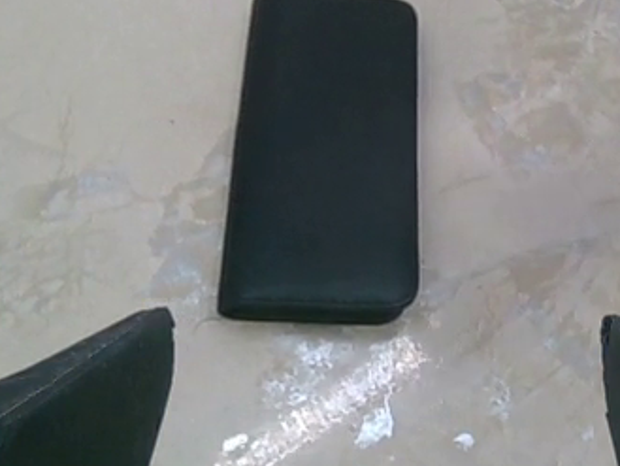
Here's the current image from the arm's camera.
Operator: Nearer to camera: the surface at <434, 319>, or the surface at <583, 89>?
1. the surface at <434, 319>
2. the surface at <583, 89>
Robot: 1. the surface at <434, 319>
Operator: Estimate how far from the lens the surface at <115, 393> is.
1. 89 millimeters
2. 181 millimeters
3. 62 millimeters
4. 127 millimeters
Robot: 4. 127 millimeters
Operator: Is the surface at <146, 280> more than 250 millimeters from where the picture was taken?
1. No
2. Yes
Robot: 2. Yes
